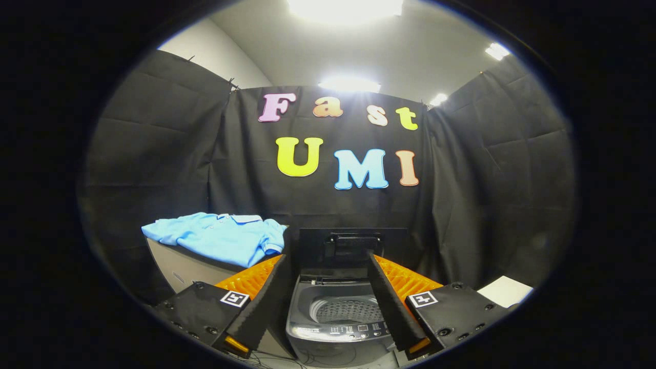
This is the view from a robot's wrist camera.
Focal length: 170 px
Query: Where along the depth axis is point (389, 87), counting from the camera?
a. 116.2 cm
b. 211.5 cm
Result: b. 211.5 cm
Query: how far away is point (343, 104) from the camera in this shot
a. 64.2 cm
b. 115.3 cm
c. 207.0 cm
Result: b. 115.3 cm
Query: So how far away from us is point (253, 213) in this picture?
a. 100.9 cm
b. 35.1 cm
c. 59.5 cm
Result: a. 100.9 cm
Query: So how far away from us is point (258, 81) in this picture?
a. 106.7 cm
b. 162.1 cm
Result: b. 162.1 cm
Query: From the viewpoint of this shot, is point (234, 101) under 200 cm away?
a. No
b. Yes
Result: b. Yes
Query: What's the range from the camera to point (385, 161)?
a. 186.8 cm
b. 110.8 cm
Result: b. 110.8 cm
Query: How far away does point (278, 198) sit from the point where this was shot?
a. 104.1 cm
b. 49.2 cm
c. 23.2 cm
d. 220.3 cm
Result: a. 104.1 cm
